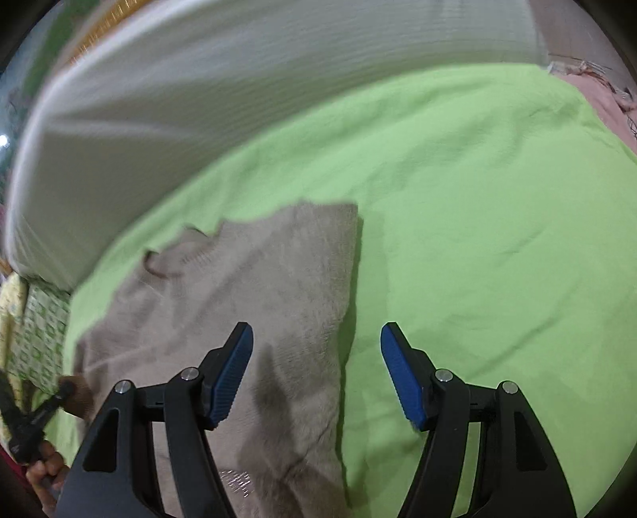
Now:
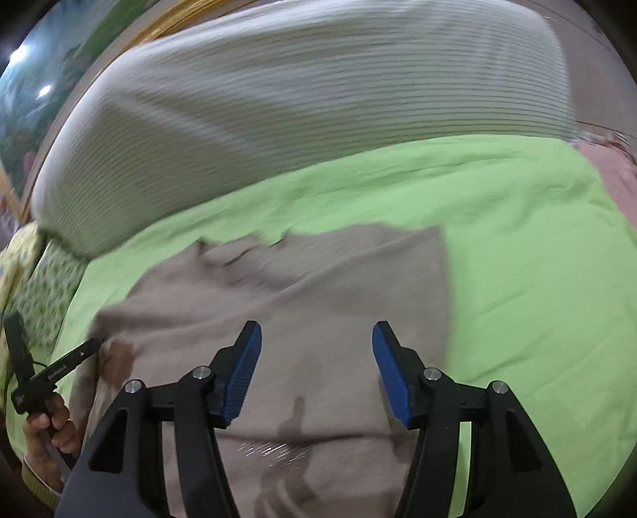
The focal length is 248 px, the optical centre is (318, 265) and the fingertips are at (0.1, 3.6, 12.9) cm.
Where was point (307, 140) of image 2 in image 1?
[251, 111]
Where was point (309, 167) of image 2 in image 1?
[258, 139]
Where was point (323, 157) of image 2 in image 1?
[272, 124]
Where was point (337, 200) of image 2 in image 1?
[293, 168]
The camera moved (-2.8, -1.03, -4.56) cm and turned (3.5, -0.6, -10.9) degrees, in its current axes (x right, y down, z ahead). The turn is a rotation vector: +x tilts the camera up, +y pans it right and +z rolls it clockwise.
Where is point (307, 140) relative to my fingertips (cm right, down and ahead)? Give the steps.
Same point in image 1: (251, 111)
Lens distortion: too large to triangulate
Depth ~ 30.1 cm
Right of the camera ~ -1.4 cm
Down from the camera ~ -16.7 cm
Offset = (right, down, depth) - fingertips = (-1.4, -16.7, 30.1) - (0.1, 3.6, 12.9) = (-1.5, -20.3, 17.2) cm
Is that point where the fingertips would close? no
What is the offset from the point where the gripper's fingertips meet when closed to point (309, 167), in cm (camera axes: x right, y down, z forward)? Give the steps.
Same point in image 1: (258, 139)
Lens distortion: too large to triangulate
Depth ~ 32.7 cm
Right of the camera ~ -1.3 cm
Down from the camera ~ -13.8 cm
Offset = (right, down, depth) - fingertips = (-1.3, -13.8, 32.7) - (0.1, 3.6, 12.9) = (-1.4, -17.4, 19.8) cm
Is that point where the fingertips would close? no
